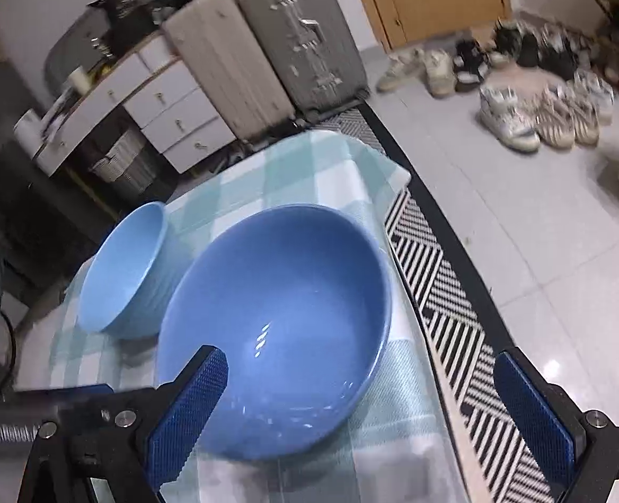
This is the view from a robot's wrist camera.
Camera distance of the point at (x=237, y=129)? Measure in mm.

1386 mm, roughly.

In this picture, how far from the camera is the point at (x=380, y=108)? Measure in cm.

Depth: 124.1 cm.

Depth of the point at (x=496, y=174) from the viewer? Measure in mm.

Somewhere near 804 mm.

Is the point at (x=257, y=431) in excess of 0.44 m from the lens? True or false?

false

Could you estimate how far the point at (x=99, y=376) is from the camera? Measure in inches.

It's about 14.7 in away.

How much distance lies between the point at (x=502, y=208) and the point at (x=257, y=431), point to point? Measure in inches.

roughly 31.5 in

